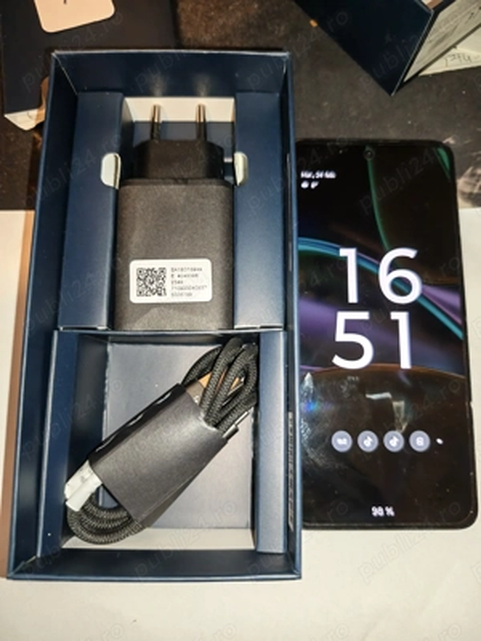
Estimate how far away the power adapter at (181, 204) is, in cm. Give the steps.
Opposite edges: (156, 105), (155, 329)
True span across the view: about 8.6 cm
Span in the image = sqrt((156 - 155)^2 + (329 - 105)^2) = 224 px
Focal length: about 430 px
Distance = focal length * true span / span in the image = 430 * 8.6 / 224 = 16.5 cm
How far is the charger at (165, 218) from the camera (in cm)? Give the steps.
Opposite edges: (156, 105), (155, 329)
True span across the view: about 8.6 cm
Span in the image = sqrt((156 - 155)^2 + (329 - 105)^2) = 224 px
Distance = focal length * true span / span in the image = 430 * 8.6 / 224 = 16.5 cm
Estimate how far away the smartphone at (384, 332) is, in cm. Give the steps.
Opposite edges: (382, 141), (389, 528)
True span across the view: about 16.3 cm
Span in the image = sqrt((389 - 382)^2 + (528 - 141)^2) = 387 px
Distance = focal length * true span / span in the image = 430 * 16.3 / 387 = 18.1 cm
